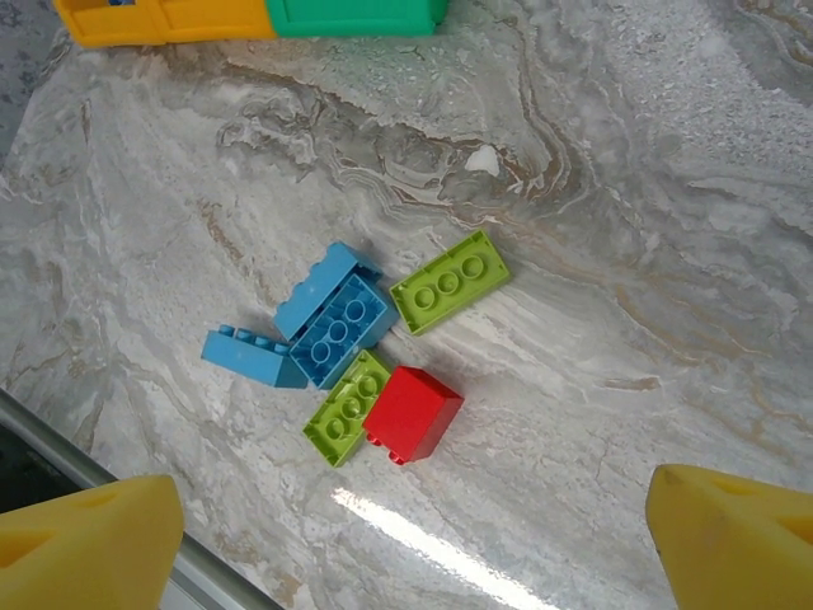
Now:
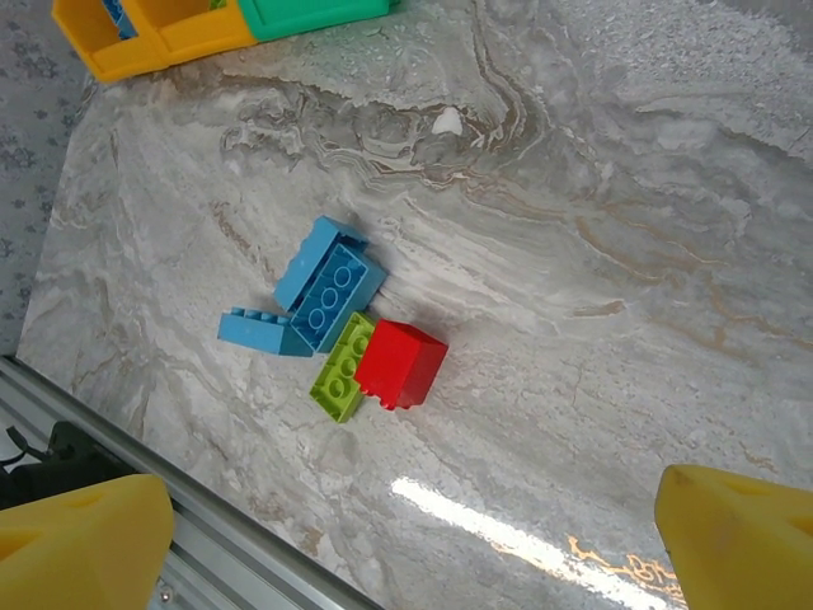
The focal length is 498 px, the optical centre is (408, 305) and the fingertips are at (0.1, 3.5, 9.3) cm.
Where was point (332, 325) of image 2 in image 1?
[339, 362]
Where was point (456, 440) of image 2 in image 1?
[464, 500]
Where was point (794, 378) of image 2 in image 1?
out of view
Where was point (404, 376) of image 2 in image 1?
[422, 432]
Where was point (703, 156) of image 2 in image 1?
[753, 243]
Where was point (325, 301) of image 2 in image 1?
[333, 334]
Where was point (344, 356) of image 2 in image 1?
[348, 395]
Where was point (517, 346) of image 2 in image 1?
[541, 409]
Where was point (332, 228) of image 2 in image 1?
[349, 256]
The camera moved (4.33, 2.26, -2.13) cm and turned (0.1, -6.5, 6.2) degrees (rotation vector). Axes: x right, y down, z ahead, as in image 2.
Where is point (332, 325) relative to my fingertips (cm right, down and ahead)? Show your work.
In image 1: (339, 362)
Lens distortion: small
With the camera's turn undone = (339, 362) rotated by (-0.1, 6.5, -6.2) degrees = (402, 366)
Parallax in x = 402 − 332 = 70 px
Pixels from centre = 402 − 408 = -6 px
Depth = (focal length × move right − pixels from centre × move ahead) ÷ parallax = (498 × 4.33 − (-6) × (-2.13)) ÷ 70 = (2156.34 − 12.78) ÷ 70 = 2143.56 ÷ 70 = 30.6 cm
Right of the camera = (x − centre x) × depth ÷ focal length = (332 − 408) × 30.6 ÷ 498 = -4.7 cm
Down from the camera = (y − centre y) × depth ÷ focal length = (325 − 305) × 30.6 ÷ 498 = 1.2 cm
From the fingertips = (right, down, depth) − fingertips = (-4.7, 1.2, 30.6) − (0.1, 3.5, 9.3) = (-4.8, -2.3, 21.3) cm
If I closed now, would that point be between the fingertips? no
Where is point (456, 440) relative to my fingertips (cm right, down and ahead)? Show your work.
In image 1: (464, 500)
Lens distortion: small
With the camera's turn undone = (464, 500) rotated by (-0.1, 6.5, -6.2) degrees = (544, 495)
Parallax in x = 544 − 456 = 88 px
Pixels from centre = 544 − 408 = 136 px
Depth = (focal length × move right − pixels from centre × move ahead) ÷ parallax = (498 × 4.33 − 136 × (-2.13)) ÷ 88 = (2156.34 − (-289.68)) ÷ 88 = 2446.02 ÷ 88 = 27.8 cm
Right of the camera = (x − centre x) × depth ÷ focal length = (456 − 408) × 27.8 ÷ 498 = 2.7 cm
Down from the camera = (y − centre y) × depth ÷ focal length = (440 − 305) × 27.8 ÷ 498 = 7.5 cm
From the fingertips = (right, down, depth) − fingertips = (2.7, 7.5, 27.8) − (0.1, 3.5, 9.3) = (2.6, 4.0, 18.5) cm
If I closed now, would that point be between the fingertips? no
